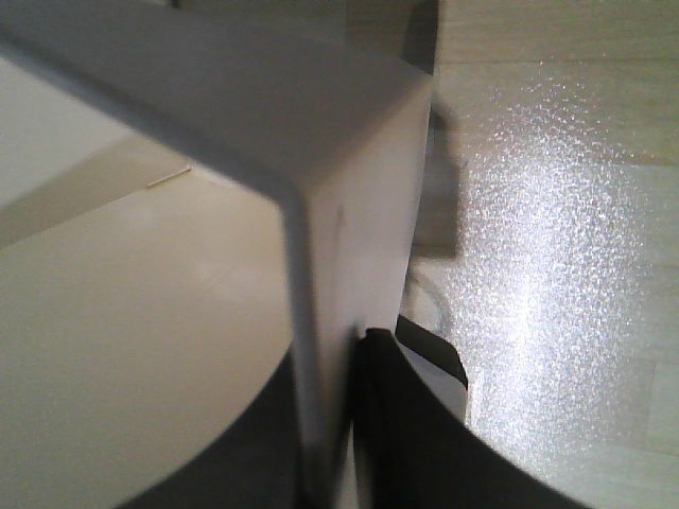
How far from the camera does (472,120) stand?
0.728m

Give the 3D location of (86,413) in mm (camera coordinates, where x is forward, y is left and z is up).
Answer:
(254, 121, -85)

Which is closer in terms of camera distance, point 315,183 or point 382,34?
point 315,183

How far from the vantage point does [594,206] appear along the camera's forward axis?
2.269 ft

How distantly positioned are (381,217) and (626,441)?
0.743 metres

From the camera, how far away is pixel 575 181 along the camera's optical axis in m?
0.696

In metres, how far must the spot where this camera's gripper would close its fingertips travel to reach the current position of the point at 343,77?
0.067

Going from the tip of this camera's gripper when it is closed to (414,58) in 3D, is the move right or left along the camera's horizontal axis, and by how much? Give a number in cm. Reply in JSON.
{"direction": "right", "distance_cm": 9.7}

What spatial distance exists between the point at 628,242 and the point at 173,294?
23.01 inches

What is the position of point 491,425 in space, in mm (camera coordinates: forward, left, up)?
(765, -219, -275)

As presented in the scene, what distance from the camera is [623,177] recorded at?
0.678 m

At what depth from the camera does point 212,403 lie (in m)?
0.276

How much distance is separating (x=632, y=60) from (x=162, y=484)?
750mm

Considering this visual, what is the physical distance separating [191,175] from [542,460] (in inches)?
24.16

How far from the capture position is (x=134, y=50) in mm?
98

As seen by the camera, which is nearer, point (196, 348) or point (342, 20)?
point (196, 348)

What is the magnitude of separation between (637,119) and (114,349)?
0.655 meters

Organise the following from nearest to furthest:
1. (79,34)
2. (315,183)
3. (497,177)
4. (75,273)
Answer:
1. (315,183)
2. (79,34)
3. (75,273)
4. (497,177)

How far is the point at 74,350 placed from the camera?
288mm

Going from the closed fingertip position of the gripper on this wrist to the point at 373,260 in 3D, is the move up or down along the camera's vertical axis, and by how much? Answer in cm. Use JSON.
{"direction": "up", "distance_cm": 2.4}

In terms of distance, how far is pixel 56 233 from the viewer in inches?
16.19

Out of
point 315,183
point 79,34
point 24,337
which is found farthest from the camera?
point 24,337

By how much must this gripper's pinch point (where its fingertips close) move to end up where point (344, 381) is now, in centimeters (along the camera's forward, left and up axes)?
(-1.5, -0.1, 0.1)

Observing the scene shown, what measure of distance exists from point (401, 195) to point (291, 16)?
71.0 centimetres

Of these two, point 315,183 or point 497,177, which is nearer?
point 315,183

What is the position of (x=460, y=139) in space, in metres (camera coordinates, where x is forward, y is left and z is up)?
(0.735, -0.169, 0.134)

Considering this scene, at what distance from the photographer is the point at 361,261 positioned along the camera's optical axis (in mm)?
114
